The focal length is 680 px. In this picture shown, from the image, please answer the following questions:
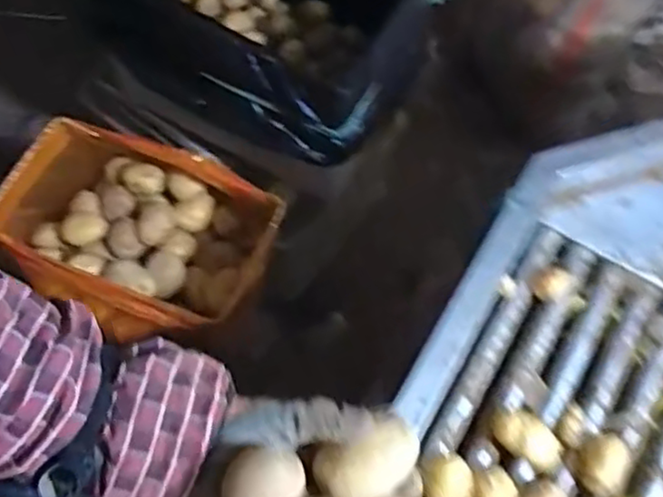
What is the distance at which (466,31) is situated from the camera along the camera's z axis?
59.21 inches

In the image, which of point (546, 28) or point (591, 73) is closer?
point (546, 28)

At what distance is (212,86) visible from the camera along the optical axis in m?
0.851

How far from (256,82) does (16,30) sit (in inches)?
38.62

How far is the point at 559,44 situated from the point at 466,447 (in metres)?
0.872

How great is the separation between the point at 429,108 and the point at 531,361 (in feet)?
2.262

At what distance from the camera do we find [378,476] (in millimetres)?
405

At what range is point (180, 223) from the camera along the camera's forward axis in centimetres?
88.1

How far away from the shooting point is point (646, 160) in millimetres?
655

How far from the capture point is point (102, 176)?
90.8cm

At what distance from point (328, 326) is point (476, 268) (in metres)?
0.841

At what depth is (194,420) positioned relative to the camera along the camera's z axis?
39.9cm

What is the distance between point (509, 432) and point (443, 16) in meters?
1.126

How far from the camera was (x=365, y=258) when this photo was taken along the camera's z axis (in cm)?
135.8

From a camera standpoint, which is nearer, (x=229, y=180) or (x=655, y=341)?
(x=655, y=341)

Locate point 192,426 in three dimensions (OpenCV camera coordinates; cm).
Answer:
(-8.2, 10.5, 39.8)

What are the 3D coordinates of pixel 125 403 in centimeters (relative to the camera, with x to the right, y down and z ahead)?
(-12.0, 9.0, 38.8)

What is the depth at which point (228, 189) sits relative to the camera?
2.794 feet

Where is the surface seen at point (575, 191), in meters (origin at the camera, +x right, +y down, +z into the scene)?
(0.222, -0.053, 0.652)

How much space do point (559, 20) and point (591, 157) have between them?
2.139 feet

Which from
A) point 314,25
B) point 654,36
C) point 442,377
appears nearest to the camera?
point 442,377

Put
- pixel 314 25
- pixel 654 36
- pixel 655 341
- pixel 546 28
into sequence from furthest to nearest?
pixel 654 36, pixel 546 28, pixel 314 25, pixel 655 341

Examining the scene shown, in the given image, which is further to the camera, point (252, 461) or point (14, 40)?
point (14, 40)
